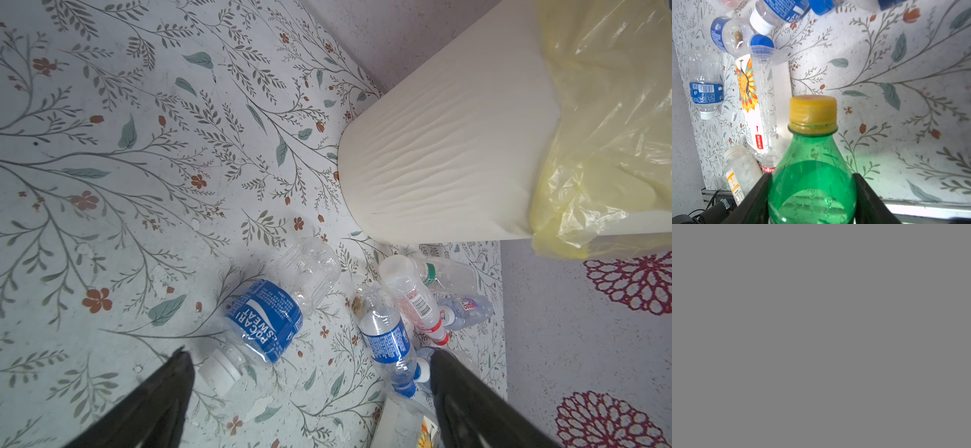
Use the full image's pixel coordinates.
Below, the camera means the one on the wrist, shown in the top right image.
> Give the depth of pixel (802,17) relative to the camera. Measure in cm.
17.3
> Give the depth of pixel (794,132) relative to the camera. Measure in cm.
7.7
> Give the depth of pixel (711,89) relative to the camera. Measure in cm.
29.3
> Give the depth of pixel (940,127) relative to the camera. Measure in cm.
11.5
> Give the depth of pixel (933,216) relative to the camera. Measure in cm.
12.5
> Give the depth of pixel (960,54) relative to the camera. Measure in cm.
10.4
